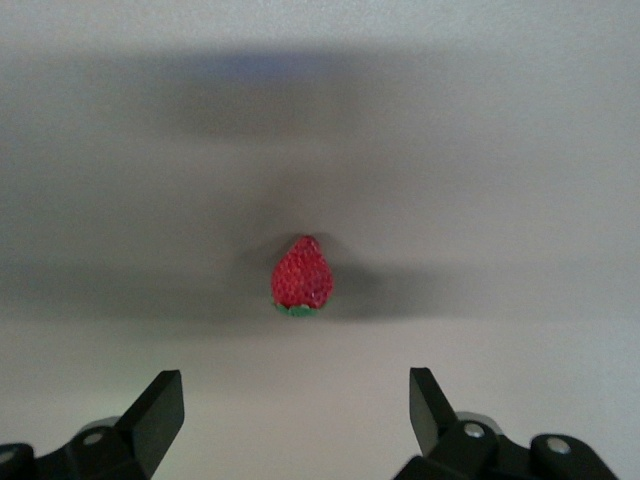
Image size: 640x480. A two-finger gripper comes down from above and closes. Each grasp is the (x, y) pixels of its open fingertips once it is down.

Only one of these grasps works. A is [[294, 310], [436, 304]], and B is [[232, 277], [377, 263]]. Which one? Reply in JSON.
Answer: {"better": "B", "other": "slips"}

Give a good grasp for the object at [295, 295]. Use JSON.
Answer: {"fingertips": [[252, 260], [356, 272]]}

